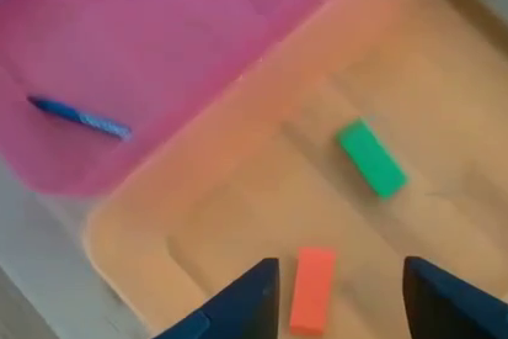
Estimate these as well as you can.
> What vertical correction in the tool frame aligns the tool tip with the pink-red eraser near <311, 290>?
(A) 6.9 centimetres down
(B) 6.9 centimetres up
(A) 6.9 centimetres down
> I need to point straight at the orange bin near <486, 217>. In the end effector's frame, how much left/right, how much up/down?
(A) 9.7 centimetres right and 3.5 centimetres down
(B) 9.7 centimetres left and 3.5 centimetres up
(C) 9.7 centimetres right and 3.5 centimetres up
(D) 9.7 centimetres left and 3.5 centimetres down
(A) 9.7 centimetres right and 3.5 centimetres down
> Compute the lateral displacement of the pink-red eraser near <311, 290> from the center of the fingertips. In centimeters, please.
0.9 centimetres left
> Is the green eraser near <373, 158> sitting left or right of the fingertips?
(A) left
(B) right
(B) right
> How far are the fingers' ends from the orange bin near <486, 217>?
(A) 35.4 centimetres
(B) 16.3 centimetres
(B) 16.3 centimetres
